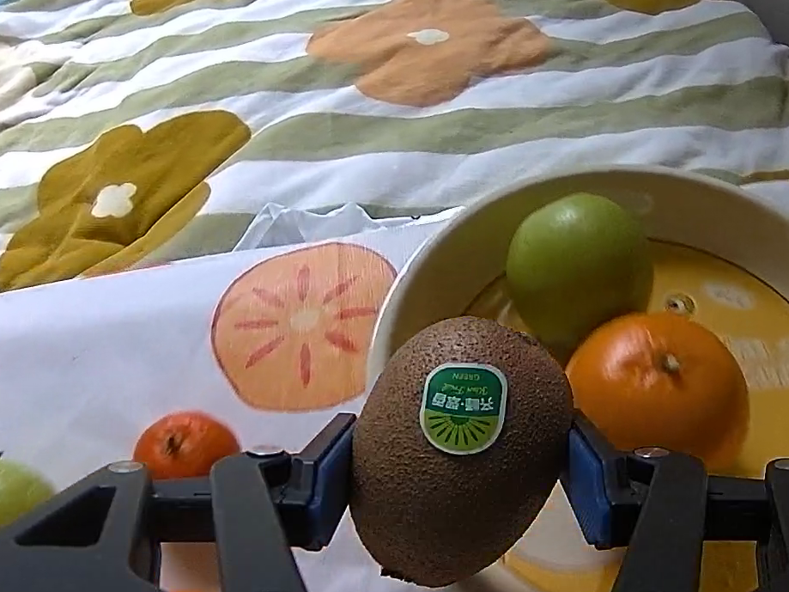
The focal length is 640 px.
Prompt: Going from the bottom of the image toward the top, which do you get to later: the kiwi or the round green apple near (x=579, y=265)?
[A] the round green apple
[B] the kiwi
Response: [A] the round green apple

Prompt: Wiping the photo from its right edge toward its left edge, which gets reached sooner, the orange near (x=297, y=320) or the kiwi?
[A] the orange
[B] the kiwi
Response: [B] the kiwi

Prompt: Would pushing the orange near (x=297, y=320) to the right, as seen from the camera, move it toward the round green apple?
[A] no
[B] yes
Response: [B] yes

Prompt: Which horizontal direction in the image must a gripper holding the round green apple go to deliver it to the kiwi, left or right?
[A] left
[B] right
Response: [A] left

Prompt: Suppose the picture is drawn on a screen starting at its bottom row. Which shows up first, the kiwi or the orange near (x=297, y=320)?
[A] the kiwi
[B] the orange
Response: [A] the kiwi

